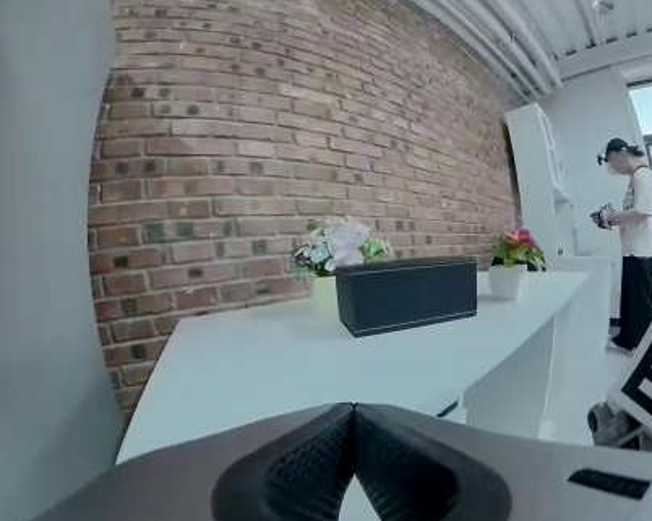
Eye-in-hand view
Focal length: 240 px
1. Find the depth of pixel [547, 333]. [inches] Digits only.
22.2
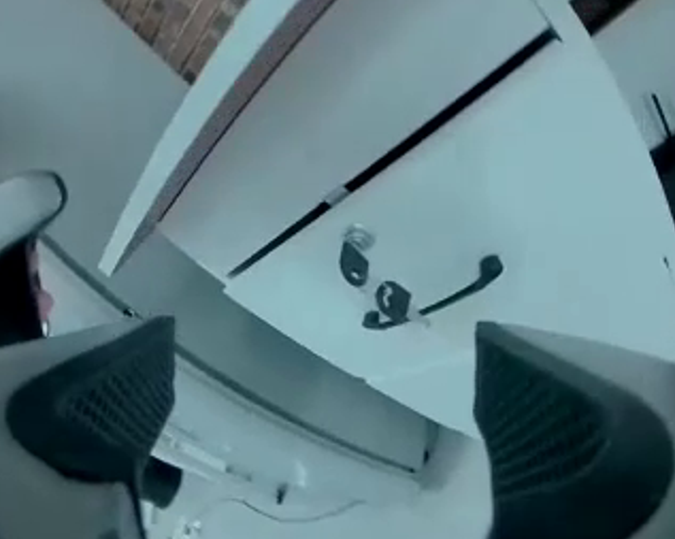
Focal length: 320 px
2. Find the depth of pixel [113, 337]. [inches] Digits only.
2.7
